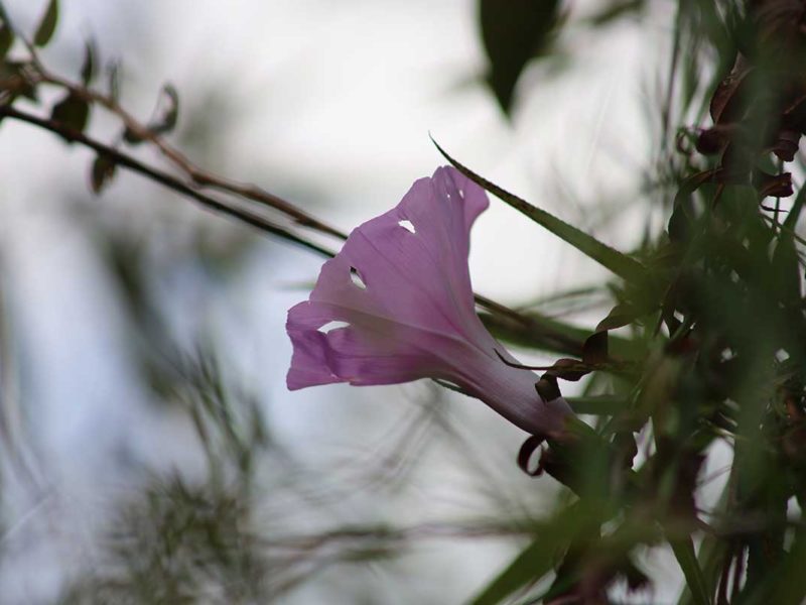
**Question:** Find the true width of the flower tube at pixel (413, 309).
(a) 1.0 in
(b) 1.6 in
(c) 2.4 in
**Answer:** c

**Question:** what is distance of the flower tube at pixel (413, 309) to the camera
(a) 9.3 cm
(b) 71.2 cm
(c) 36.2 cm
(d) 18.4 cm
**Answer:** c

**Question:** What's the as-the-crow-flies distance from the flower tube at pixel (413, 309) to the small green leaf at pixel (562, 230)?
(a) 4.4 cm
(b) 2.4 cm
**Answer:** a

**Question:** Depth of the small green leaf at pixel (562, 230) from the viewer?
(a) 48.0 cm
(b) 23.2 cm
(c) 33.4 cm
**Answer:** c

